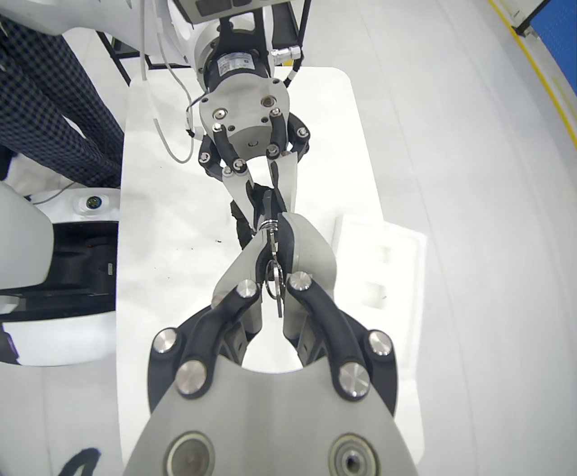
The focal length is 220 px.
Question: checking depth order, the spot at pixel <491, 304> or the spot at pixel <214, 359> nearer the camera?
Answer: The spot at pixel <214, 359>

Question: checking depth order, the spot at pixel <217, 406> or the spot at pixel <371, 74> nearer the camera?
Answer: The spot at pixel <217, 406>

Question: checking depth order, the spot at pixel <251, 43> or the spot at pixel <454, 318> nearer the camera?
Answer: The spot at pixel <251, 43>

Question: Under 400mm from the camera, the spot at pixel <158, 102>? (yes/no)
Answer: No

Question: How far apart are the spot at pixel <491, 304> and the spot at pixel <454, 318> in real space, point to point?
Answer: About 271mm

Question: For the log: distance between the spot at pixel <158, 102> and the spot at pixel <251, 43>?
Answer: About 478mm

